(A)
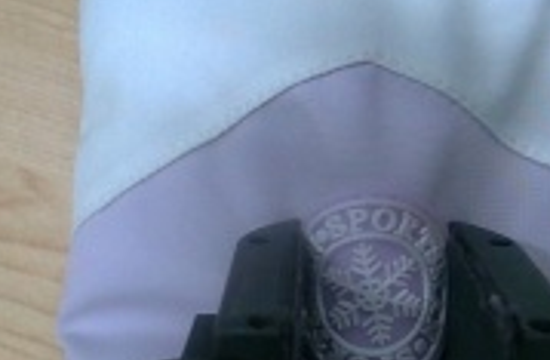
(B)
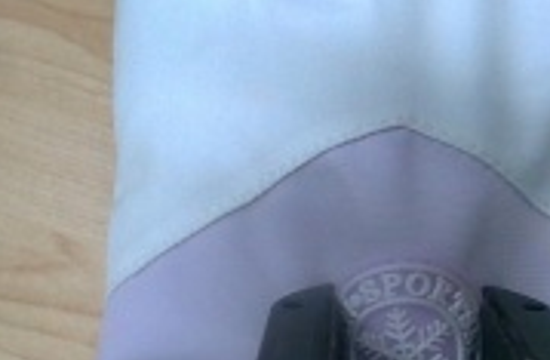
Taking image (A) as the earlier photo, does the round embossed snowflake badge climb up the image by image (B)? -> no
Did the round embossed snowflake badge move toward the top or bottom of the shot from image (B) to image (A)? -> top
